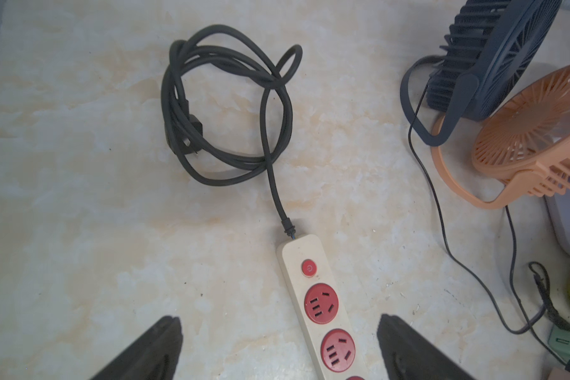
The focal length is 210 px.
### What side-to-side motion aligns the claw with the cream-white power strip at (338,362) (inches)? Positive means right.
2.5

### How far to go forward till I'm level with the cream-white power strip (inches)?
2.2

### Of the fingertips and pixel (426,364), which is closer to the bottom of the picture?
pixel (426,364)

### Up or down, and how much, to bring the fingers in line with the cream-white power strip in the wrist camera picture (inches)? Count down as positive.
5.4

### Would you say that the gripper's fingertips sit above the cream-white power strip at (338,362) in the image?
yes

